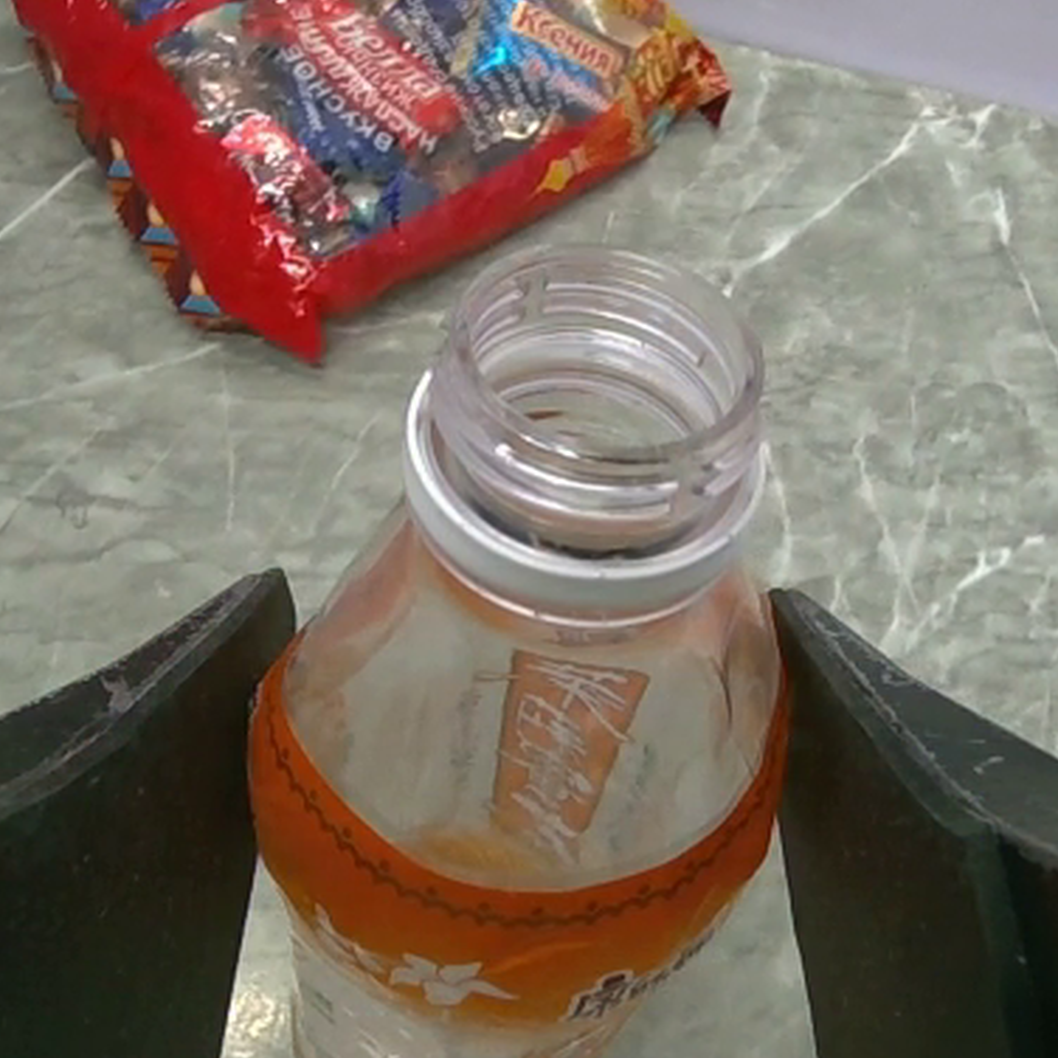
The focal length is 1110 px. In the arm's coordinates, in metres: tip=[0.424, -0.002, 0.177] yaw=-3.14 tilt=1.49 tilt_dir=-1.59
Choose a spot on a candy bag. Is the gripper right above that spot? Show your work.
Candy bag: at (344, 60)
Going straight down, the gripper lands at: (433, 903)
Error right in the image ≈ -0.055 m
Error up in the image ≈ 0.239 m
Image right, in the arm's axes = (cos(yaw), sin(yaw)) = (cos(-3.14), sin(-3.14)) = (-1.000, -0.002)
Image up, in the arm's axes = (-sin(yaw), cos(yaw)) = (0.002, -1.000)
Move = error right · image right + error up · image up = -0.055 · (-1.000, -0.002) + 0.239 · (0.002, -1.000) = (0.055, -0.239) m
New position = tip + move = (0.424, -0.002) + (0.055, -0.239) = (0.479, -0.241) m
Distance to move = √(0.055² + (-0.239)²) = 0.245 m
Lined up (within 0.02 m)? 0.245 ≥ 0.02, so no
